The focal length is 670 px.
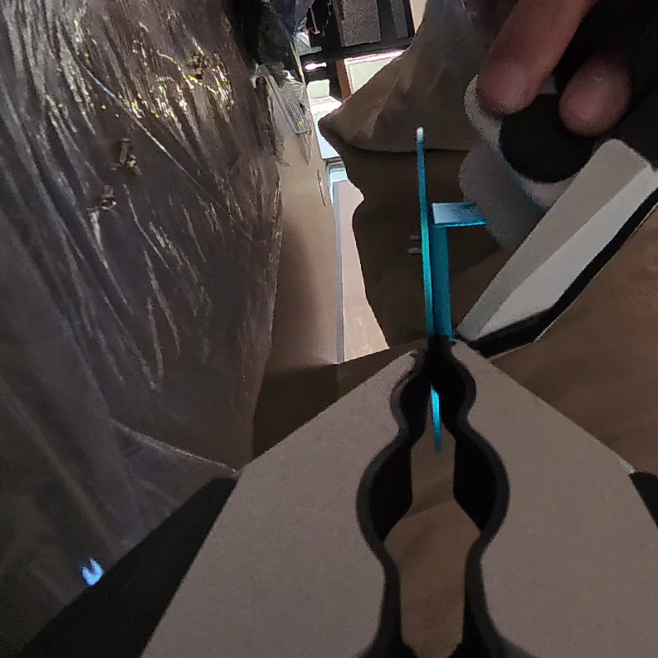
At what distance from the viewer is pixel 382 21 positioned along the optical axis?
2.168 m

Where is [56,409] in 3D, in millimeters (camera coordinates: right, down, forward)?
(-39, 13, 108)

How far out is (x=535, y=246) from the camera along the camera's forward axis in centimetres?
17.3

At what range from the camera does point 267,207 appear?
0.353 metres

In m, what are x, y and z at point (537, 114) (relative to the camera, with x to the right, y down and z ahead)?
(0.060, -0.058, 0.188)

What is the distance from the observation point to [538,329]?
18.6 centimetres

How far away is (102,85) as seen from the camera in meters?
0.177

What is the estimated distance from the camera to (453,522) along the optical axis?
0.354m

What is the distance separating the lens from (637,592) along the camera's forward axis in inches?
2.72

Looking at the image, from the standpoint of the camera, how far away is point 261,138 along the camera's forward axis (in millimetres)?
365

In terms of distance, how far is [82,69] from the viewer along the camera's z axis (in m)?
0.167
